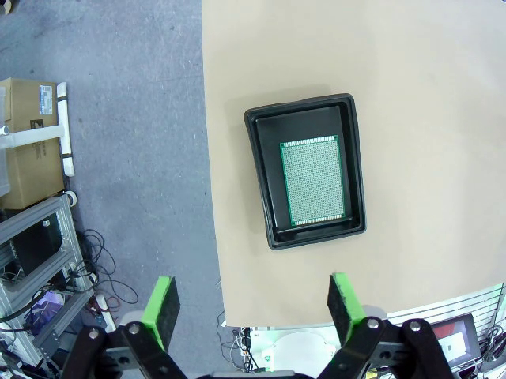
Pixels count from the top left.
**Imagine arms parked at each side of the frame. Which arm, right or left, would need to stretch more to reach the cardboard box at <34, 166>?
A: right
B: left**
A

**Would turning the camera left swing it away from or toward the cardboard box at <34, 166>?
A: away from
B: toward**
B

